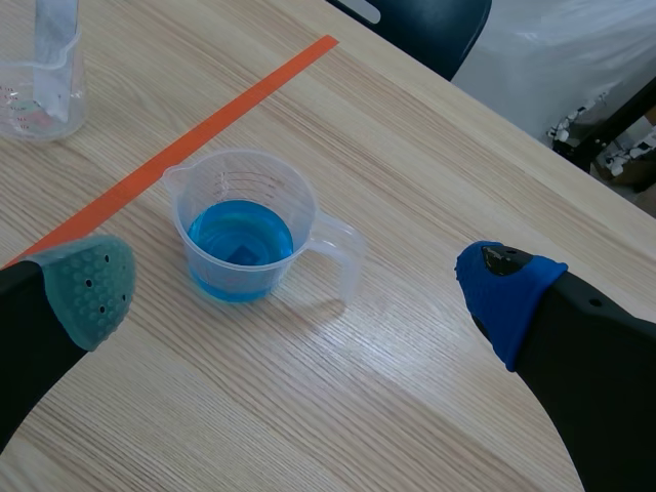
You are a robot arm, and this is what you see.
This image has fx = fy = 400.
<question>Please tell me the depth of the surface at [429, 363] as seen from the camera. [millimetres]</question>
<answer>343</answer>
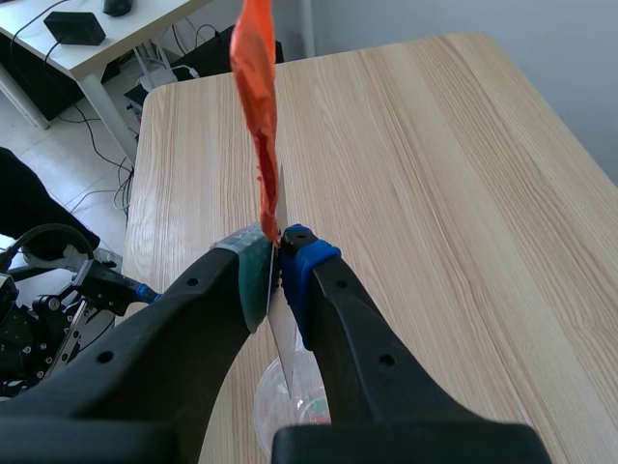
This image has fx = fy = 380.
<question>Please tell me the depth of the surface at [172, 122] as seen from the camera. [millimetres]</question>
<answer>597</answer>
